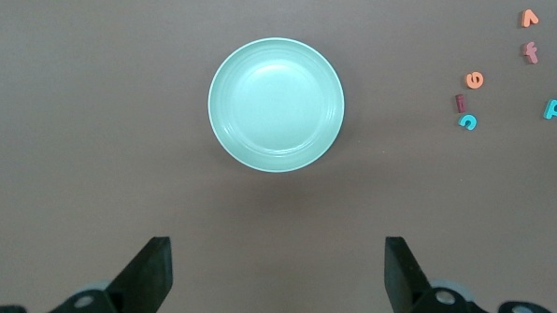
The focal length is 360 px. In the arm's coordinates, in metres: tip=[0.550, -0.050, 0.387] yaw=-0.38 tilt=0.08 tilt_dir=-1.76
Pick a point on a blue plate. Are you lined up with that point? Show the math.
Blue plate: pixel (275, 99)
Spot straight below the gripper: (291, 107)
Offset right in the image ≈ -0.024 m
Offset up in the image ≈ 0.012 m
Image right, in the arm's axes = (cos(yaw), sin(yaw)) = (cos(-0.38), sin(-0.38)) = (0.929, -0.371)
Image up, in the arm's axes = (-sin(yaw), cos(yaw)) = (0.371, 0.929)
Move = offset right · image right + offset up · image up = -0.024 · (0.929, -0.371) + 0.012 · (0.371, 0.929) = (-0.018, 0.020) m
Target = tip + move = (0.550, -0.050) + (-0.018, 0.020) = (0.532, -0.030) m
Distance to move = √((-0.018)² + 0.020²) = 0.027 m
Lined up (within 0.02 m)? 0.027 ≥ 0.02, so no
